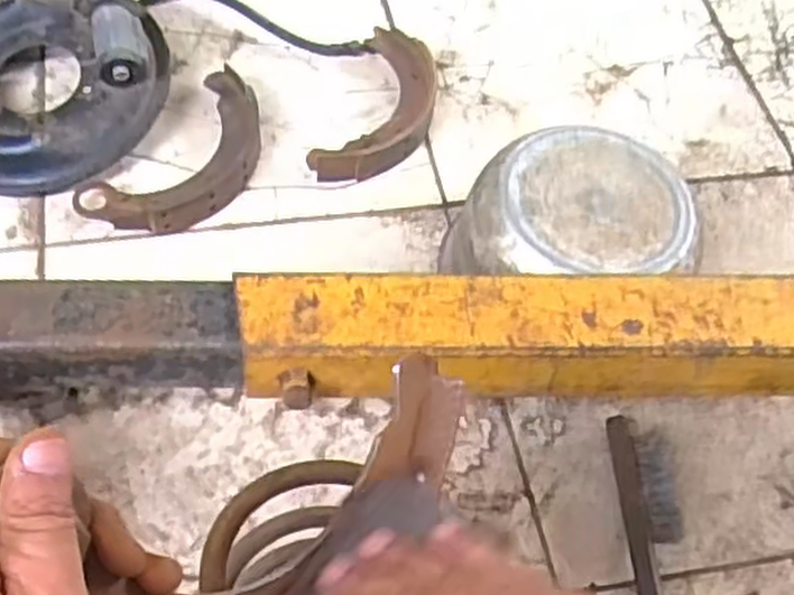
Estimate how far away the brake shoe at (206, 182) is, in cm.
89.3
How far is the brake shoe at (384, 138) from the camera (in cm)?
94.3
